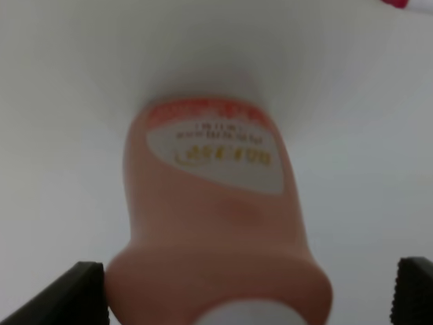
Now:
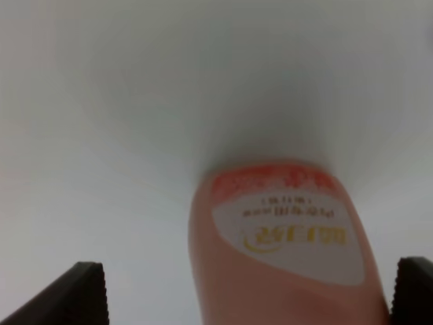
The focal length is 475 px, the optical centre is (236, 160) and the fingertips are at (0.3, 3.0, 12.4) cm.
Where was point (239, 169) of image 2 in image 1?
[176, 101]
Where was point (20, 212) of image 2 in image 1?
out of view
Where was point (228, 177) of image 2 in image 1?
[165, 107]
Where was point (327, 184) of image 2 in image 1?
[259, 118]
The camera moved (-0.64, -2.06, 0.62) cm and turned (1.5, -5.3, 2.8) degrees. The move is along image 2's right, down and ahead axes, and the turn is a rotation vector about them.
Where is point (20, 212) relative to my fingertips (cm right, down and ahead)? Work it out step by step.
Match in image 1: out of view, so can't triangulate
Estimated depth: about 16.1 cm
Right of the camera = (x - centre x) * depth / focal length = (20 - 236) * 16.1 / 475 = -7.3 cm
Down from the camera = (y - centre y) * depth / focal length = (212 - 160) * 16.1 / 475 = 1.8 cm
Offset = (right, down, depth) - fingertips = (-7.3, 1.8, 16.1) - (0.3, 3.0, 12.4) = (-7.6, -1.2, 3.7) cm
Would closing now pinch that exact spot? no
